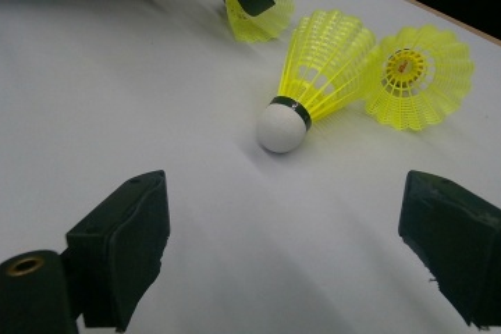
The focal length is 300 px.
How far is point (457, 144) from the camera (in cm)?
20.5
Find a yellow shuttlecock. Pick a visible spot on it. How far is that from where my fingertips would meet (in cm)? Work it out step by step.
Where the fingertips would meet: pixel (283, 190), depth ~ 11.2 cm
Yellow shuttlecock: pixel (333, 42), depth ~ 16.7 cm
Forward = object depth - fingertip depth = 16.7 - 11.2 = 5.5 cm
Right of the fingertips ~ 3.2 cm
Down from the fingertips ~ -7.8 cm
Total distance = sqrt(forward**2 + right**2 + down**2) = sqrt(5.5**2 + 3.2**2 + (-7.8)**2) = 10.1 cm
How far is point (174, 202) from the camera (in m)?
0.140
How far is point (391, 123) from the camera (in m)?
0.205
